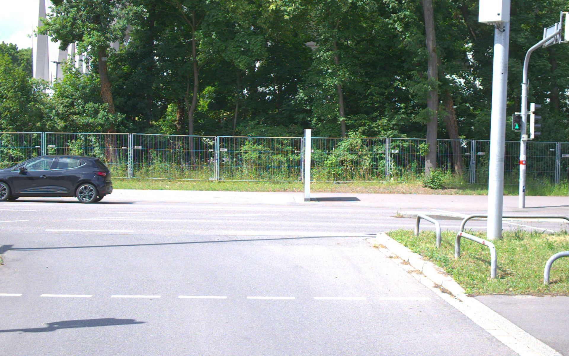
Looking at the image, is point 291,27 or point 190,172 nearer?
point 190,172

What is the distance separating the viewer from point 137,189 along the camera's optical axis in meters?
30.5

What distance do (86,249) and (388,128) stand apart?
2945 cm

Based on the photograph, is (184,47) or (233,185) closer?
(233,185)

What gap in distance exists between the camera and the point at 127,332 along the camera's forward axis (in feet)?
27.8

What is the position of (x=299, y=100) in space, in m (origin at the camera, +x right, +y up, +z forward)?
(0.76, 3.40, 46.86)

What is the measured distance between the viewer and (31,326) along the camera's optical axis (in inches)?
343

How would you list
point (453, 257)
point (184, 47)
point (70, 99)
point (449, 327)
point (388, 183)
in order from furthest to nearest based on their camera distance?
point (184, 47) > point (70, 99) > point (388, 183) > point (453, 257) > point (449, 327)

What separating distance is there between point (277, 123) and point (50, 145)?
10458 millimetres

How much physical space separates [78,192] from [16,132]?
506 inches

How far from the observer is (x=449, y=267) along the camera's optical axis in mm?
12268

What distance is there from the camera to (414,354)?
784 centimetres

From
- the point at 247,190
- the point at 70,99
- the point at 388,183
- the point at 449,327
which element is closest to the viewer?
the point at 449,327

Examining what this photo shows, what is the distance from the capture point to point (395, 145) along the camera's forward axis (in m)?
42.8

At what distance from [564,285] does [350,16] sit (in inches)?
1278

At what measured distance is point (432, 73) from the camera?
39.4 metres

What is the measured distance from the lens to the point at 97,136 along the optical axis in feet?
145

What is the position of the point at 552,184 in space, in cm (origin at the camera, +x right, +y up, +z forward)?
(1040, -39, 3907)

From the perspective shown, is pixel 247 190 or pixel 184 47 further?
pixel 184 47

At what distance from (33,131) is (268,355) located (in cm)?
3637

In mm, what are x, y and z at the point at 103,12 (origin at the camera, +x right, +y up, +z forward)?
(-7441, 6698, 42263)

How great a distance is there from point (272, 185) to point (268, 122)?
6.17 meters

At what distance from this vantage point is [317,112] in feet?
148
